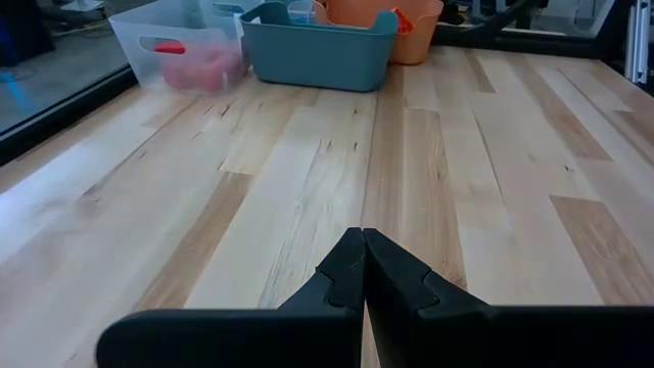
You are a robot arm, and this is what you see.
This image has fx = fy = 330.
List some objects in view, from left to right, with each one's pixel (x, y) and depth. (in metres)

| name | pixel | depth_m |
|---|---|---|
| red object | [175, 75] | 0.416 |
| red object | [212, 53] | 0.418 |

